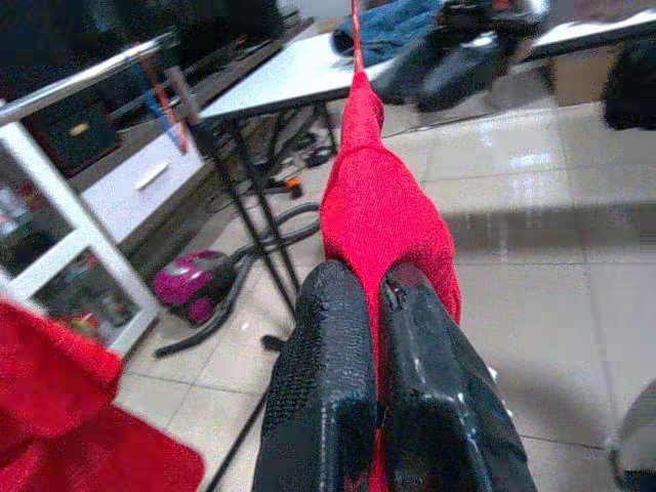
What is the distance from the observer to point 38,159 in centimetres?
109.6

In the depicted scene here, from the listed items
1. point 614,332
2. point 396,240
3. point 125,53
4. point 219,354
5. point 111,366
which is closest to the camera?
point 396,240

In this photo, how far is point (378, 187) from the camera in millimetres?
100

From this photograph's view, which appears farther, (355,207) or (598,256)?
(598,256)

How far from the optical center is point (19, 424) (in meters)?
0.490

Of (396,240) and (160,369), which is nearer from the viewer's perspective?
(396,240)

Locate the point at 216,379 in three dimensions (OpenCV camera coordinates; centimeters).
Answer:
(-32.1, 38.2, 118.0)

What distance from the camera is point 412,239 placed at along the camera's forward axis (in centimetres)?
9.6

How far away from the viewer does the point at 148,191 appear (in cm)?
140.9

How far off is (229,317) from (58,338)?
0.914m

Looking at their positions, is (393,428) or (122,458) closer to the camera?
(393,428)

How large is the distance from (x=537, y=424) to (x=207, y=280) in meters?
1.004

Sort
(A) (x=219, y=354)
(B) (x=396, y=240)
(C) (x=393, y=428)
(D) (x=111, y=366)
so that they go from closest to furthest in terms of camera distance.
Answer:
(C) (x=393, y=428) < (B) (x=396, y=240) < (D) (x=111, y=366) < (A) (x=219, y=354)

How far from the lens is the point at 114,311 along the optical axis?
1.323 meters

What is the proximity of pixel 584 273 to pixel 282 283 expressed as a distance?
2.626 ft

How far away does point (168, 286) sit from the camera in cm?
132.3

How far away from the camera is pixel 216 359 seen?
48.87 inches

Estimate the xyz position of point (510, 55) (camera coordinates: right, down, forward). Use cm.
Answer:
(12.6, -13.2, 29.3)

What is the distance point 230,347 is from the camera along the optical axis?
4.147ft

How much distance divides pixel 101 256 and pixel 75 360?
85.8 centimetres

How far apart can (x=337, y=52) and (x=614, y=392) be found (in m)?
0.964

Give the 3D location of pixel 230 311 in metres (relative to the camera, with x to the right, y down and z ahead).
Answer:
(-0.332, 0.220, 1.383)

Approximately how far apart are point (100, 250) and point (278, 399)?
135.9 cm
